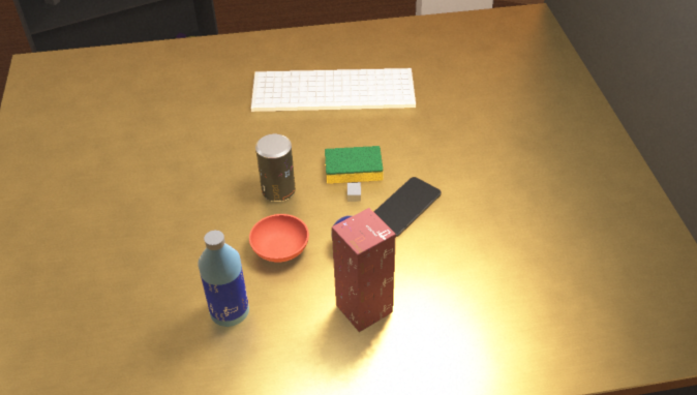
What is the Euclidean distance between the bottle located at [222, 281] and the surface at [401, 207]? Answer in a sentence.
The actual distance between the bottle located at [222, 281] and the surface at [401, 207] is close to 0.41 m.
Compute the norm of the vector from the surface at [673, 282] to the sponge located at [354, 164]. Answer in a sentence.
A straight line from the surface at [673, 282] to the sponge located at [354, 164] would be 0.63 m long.
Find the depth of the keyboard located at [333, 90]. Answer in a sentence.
The distance between the camera and the keyboard located at [333, 90] comes out to 1.75 m.
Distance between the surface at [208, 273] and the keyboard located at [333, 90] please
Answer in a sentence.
Going straight from the surface at [208, 273] to the keyboard located at [333, 90] covers 0.65 m.
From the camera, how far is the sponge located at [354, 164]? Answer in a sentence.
In camera coordinates, the sponge located at [354, 164] has a depth of 1.56 m.
